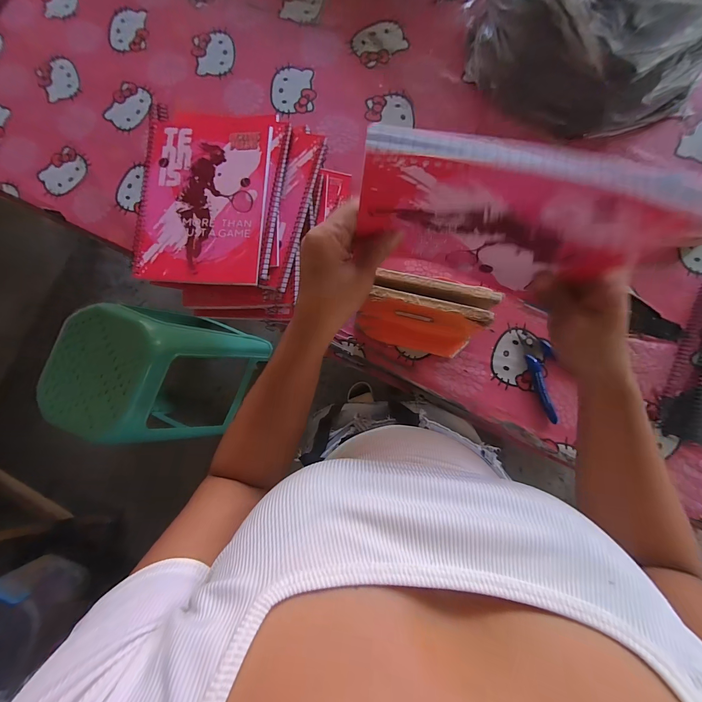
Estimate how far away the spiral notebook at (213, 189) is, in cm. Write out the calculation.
Endpoints: (204, 115), (204, 284)
Real size ≈ 20.3 cm
Size in the image = 284 - 115 = 169 px
Focal length ≈ 310 px
Depth = focal length * real size / size in the image = 310 * 20.3 / 169 = 37.2 cm
